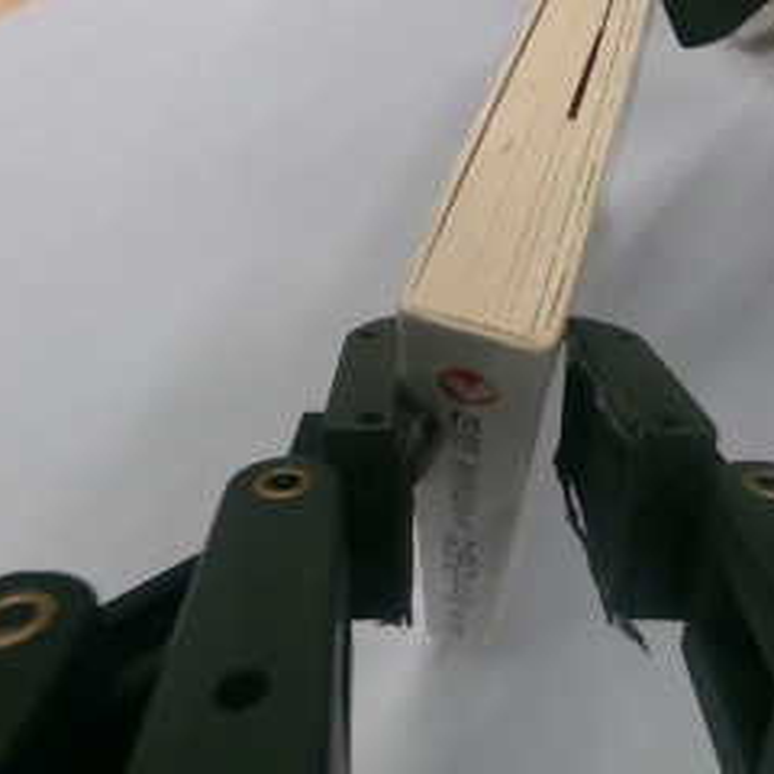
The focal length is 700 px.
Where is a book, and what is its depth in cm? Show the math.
Location: (485, 301)
Opposite edges: (407, 284), (563, 324)
Span in pixels = √((563 - 407)² + (324 - 284)²) = 161 px
Physical span ≈ 1.9 cm
Distance from the camera = focal length × physical span / span in pixels = 700 × 1.9 / 161 = 8.3 cm
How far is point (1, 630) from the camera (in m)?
0.057
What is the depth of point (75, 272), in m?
0.258
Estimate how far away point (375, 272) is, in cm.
25.6
